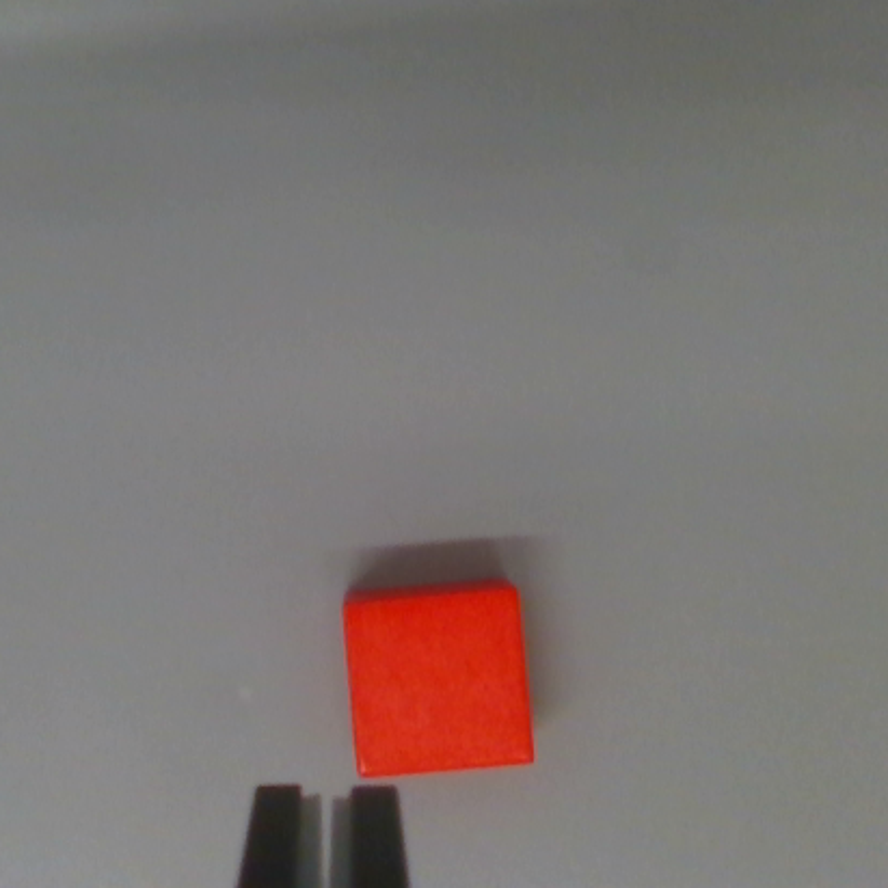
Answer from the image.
<question>width check, the red block at (435,651) vs 2 cm: is it wider</question>
<answer>yep</answer>
<question>What distance is the red block at (435,651) from the camera at?</question>
<answer>33.1 cm</answer>
